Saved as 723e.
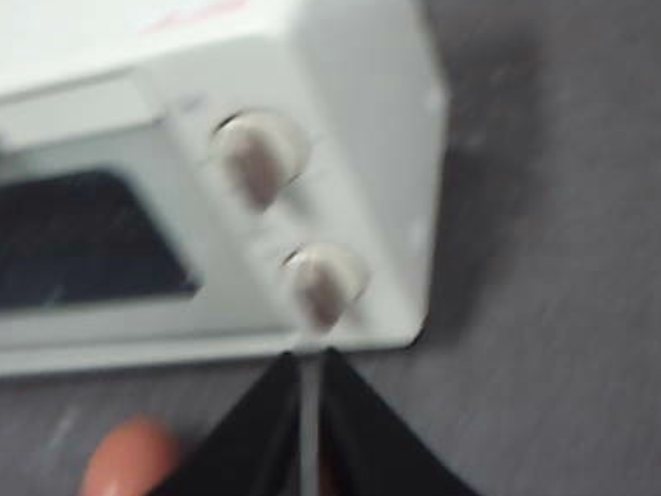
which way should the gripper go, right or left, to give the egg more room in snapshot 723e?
right
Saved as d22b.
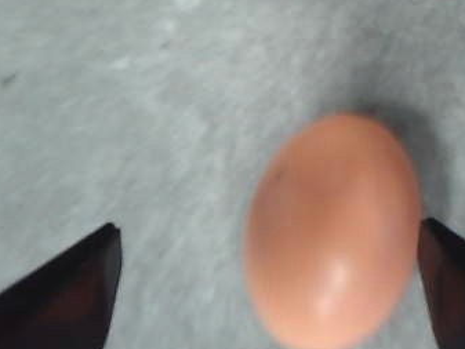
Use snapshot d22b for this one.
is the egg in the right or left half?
right
